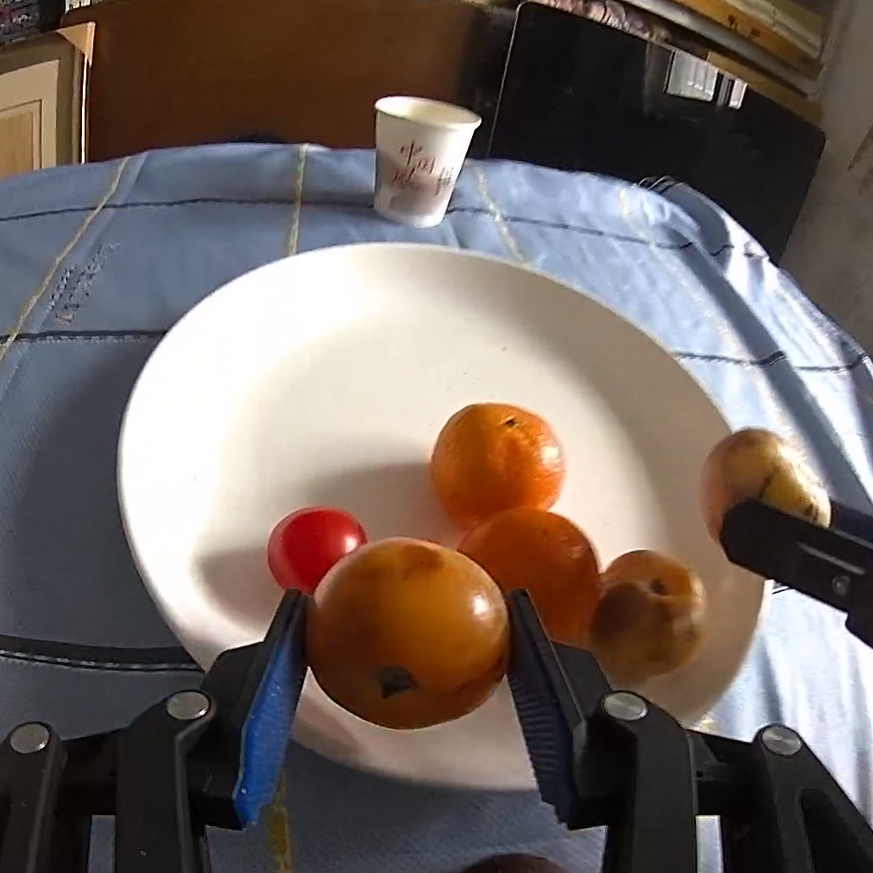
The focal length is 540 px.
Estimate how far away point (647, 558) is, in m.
0.167
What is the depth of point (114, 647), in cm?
15.5
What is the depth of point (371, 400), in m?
0.235
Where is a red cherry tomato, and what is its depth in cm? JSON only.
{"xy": [316, 544], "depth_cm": 15.5}
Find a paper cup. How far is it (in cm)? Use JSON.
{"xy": [424, 161], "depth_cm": 31.9}
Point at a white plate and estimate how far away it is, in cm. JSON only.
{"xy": [272, 384], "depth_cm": 22.5}
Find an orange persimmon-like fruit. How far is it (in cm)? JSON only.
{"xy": [409, 635], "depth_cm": 9.8}
